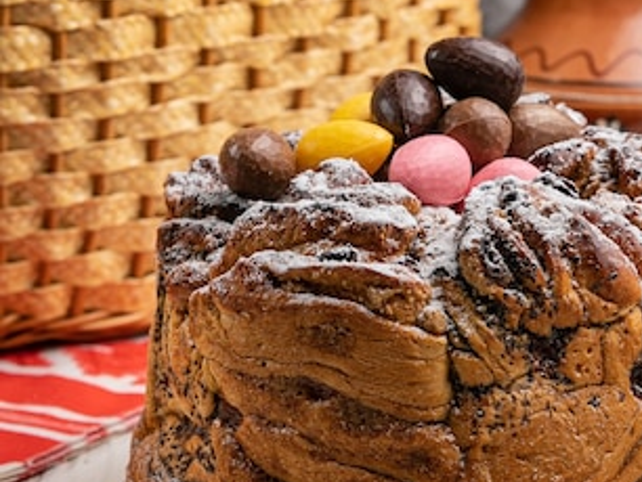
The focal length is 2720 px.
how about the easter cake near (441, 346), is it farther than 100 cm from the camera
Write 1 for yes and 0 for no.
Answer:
0
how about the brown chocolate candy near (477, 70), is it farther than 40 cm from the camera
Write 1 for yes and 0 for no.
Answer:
1
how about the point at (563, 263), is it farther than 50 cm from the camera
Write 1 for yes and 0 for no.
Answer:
1
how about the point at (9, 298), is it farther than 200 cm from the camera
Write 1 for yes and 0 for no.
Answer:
0
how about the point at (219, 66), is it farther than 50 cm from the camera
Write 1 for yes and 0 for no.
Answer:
1
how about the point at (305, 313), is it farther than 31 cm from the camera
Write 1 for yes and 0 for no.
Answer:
1
